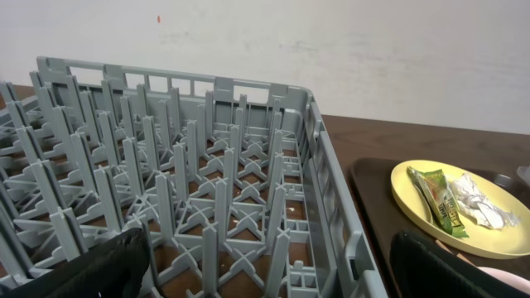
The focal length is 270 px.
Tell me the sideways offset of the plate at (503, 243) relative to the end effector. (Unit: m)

It comes to 0.290 metres right.

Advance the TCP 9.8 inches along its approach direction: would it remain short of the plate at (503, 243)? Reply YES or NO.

NO

